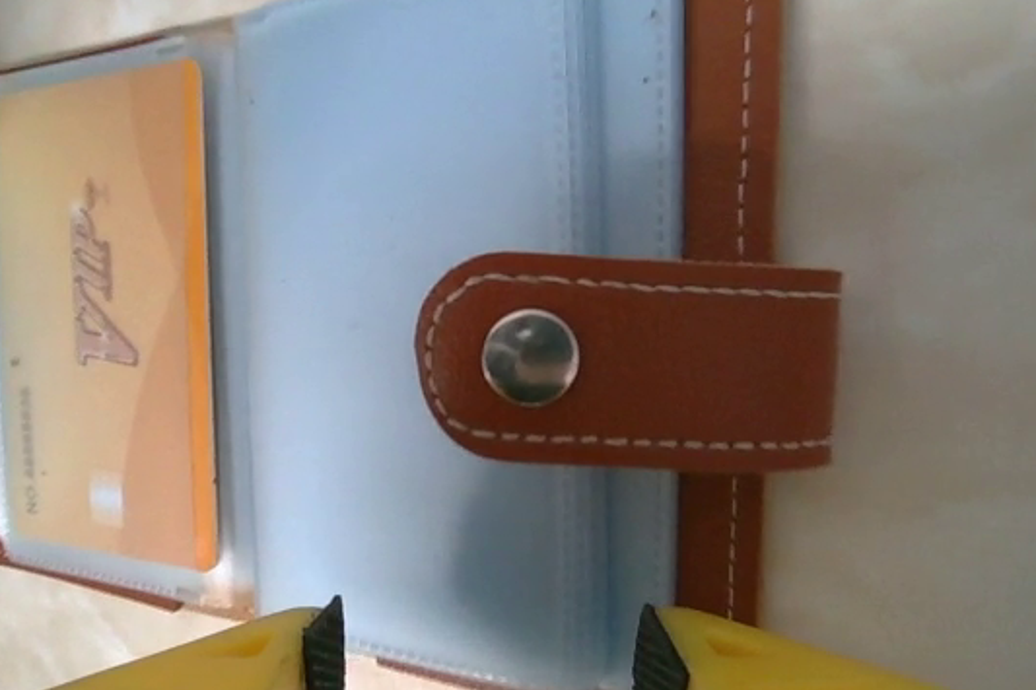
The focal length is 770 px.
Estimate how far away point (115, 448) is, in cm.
13.8
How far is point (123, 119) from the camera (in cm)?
13.0
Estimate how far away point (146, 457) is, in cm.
13.4
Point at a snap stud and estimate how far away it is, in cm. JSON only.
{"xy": [527, 358], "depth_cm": 8.0}
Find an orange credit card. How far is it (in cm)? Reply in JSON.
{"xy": [105, 350], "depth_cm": 13.7}
